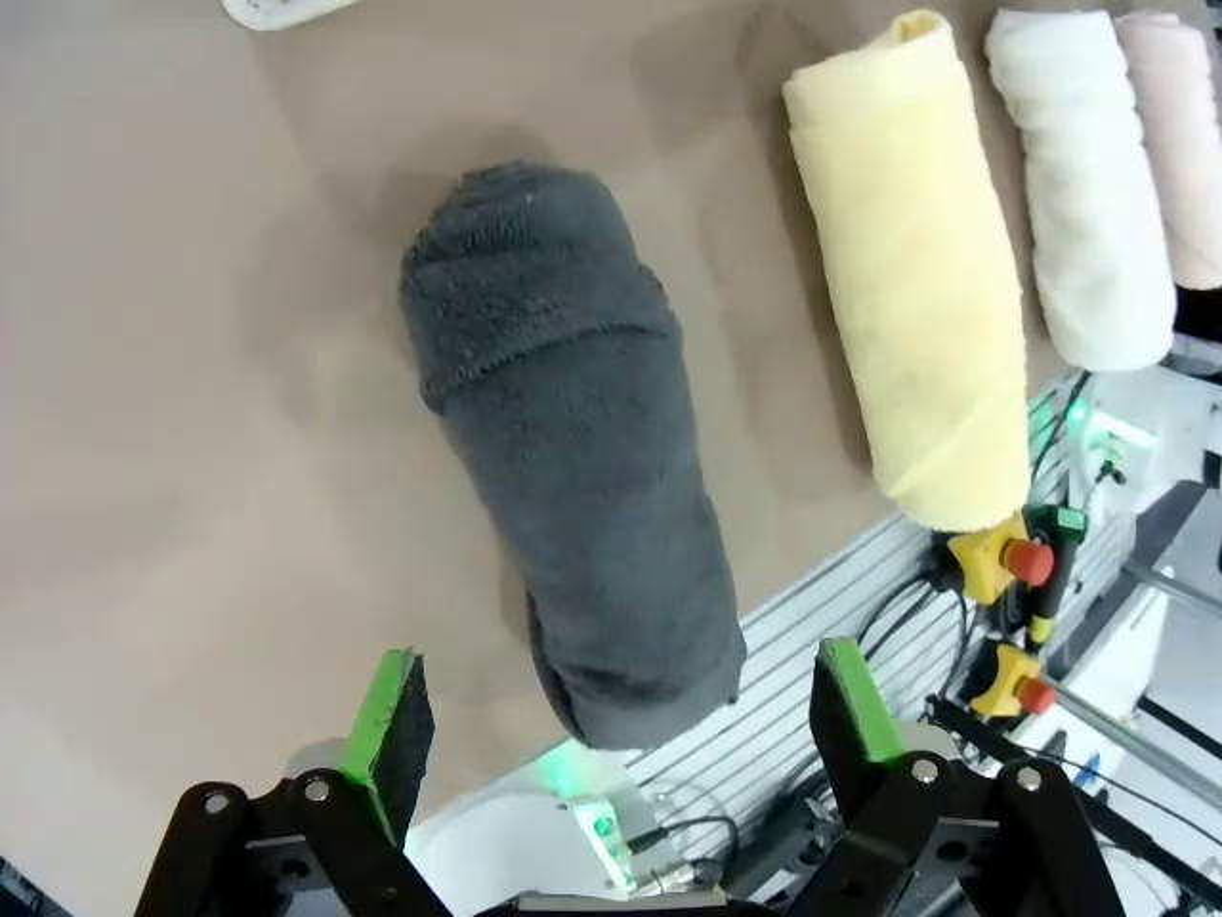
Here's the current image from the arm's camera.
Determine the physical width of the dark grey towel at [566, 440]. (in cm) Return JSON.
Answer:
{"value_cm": 6.9}
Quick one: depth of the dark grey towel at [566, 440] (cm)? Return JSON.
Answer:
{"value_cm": 19.0}
